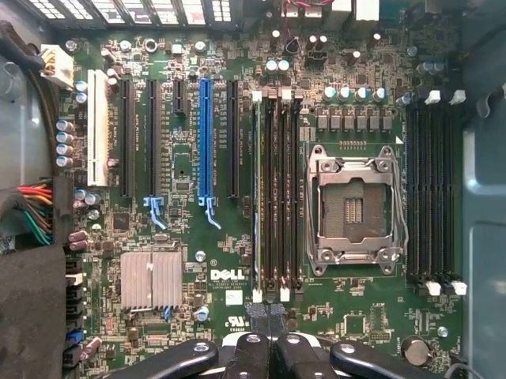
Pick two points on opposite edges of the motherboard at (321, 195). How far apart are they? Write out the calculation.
Physical size: about 30.2 cm
Edges: (74, 201), (459, 193)
Apparent size = sqrt((459 - 74)^2 + (201 - 193)^2) = 385 px
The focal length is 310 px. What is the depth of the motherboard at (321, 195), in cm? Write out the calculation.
Distance from the camera = focal length * physical size / apparent size = 310 * 30.2 / 385 = 24.3 cm
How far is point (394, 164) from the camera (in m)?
0.25
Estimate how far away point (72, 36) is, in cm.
24.2
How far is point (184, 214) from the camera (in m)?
0.24
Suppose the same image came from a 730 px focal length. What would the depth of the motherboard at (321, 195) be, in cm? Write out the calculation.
Distance from the camera = focal length * physical size / apparent size = 730 * 30.2 / 385 = 57.3 cm
